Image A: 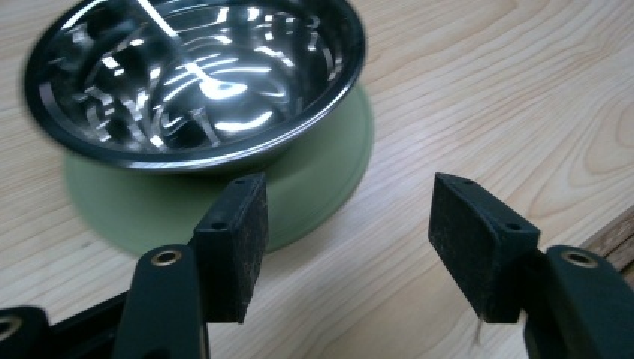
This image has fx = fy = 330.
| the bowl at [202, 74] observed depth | 0.166 m |
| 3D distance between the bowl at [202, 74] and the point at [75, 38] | 0.055 m |
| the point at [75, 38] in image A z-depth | 0.143 m |
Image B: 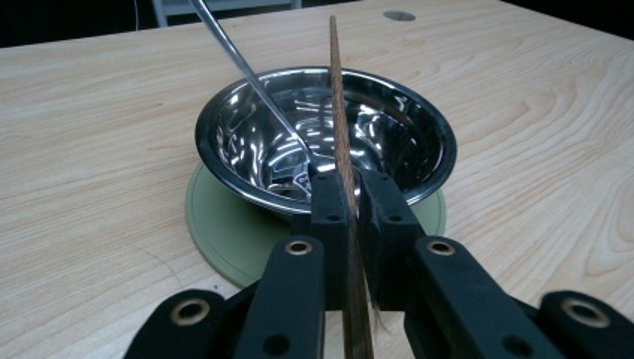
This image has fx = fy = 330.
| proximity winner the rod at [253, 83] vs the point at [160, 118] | The rod at [253, 83] |
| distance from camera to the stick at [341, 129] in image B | 0.152 m |
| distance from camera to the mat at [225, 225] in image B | 0.181 m |
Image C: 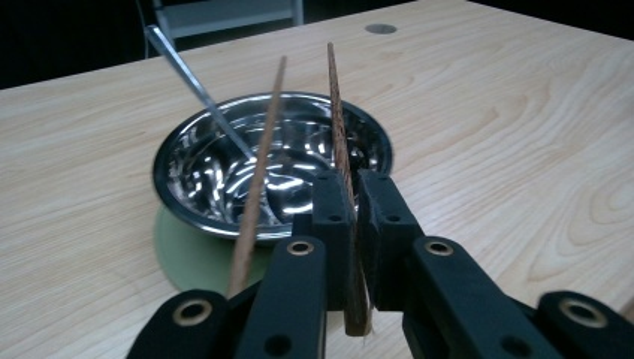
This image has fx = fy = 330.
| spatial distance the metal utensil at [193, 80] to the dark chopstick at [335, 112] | 0.118 m |
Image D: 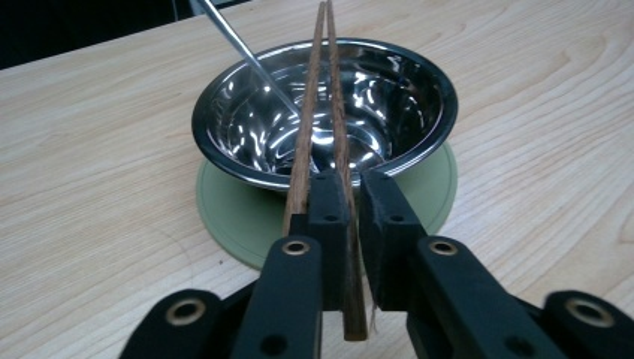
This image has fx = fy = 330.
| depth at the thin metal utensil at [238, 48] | 0.205 m |
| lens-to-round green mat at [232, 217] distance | 0.182 m |
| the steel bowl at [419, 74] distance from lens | 0.187 m |
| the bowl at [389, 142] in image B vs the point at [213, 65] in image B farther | The point at [213, 65] in image B |
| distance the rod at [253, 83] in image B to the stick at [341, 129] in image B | 0.081 m |
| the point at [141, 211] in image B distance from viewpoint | 0.188 m |
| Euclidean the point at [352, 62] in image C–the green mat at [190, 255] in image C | 0.314 m |
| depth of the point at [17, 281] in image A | 0.132 m |
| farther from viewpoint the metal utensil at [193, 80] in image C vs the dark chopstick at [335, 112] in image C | The metal utensil |
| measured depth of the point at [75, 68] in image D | 0.339 m |
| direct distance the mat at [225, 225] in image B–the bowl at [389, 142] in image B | 0.112 m |
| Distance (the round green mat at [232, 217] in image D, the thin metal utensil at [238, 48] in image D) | 0.107 m |
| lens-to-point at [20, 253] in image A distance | 0.138 m |
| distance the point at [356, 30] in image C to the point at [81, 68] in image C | 1.496 m |
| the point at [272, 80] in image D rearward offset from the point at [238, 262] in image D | 0.037 m |
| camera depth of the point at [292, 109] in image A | 0.162 m |
